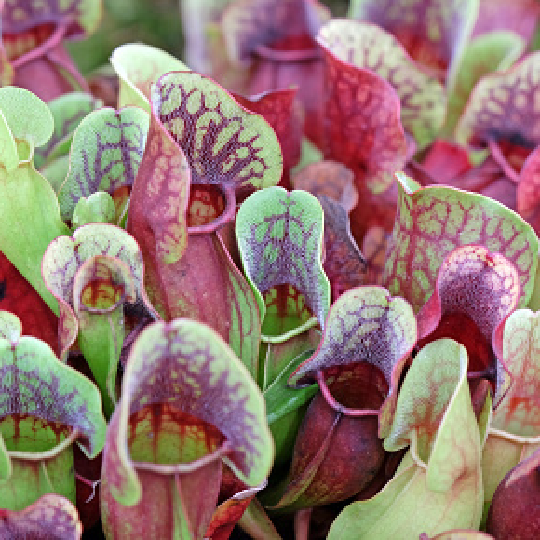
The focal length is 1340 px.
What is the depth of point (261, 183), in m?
0.44
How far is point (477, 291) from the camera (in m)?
0.43
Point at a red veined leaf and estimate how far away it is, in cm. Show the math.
Position in the image: (349, 397)
Edges: (315, 505), (382, 289)
Apparent size = sqrt((382 - 315)^2 + (505 - 289)^2) = 226 px
True size: about 7.4 cm
Distance from the camera = focal length * true size / apparent size = 1340 * 7.4 / 226 = 43.9 cm
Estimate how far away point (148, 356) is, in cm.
37.9
